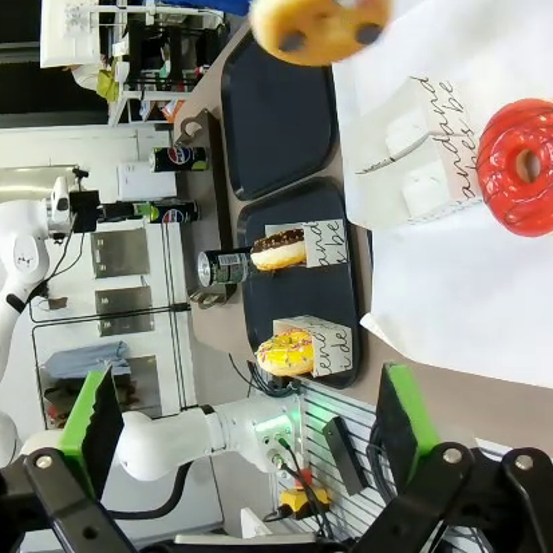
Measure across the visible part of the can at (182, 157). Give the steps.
Actual span ≈ 11.6 cm
Edges: (150, 159), (206, 157)
Span in the image = √((206 - 150)² + (159 - 157)²) = 56 px
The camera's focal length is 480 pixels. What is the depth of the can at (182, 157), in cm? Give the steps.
Depth = focal length · actual span / span in the image = 480 · 11.6 / 56 = 99.4 cm
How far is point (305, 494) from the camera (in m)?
0.92
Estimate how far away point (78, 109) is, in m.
4.51
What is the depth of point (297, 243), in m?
0.55
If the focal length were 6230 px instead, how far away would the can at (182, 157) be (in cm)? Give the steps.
Depth = focal length · actual span / span in the image = 6230 · 11.6 / 56 = 1290.5 cm
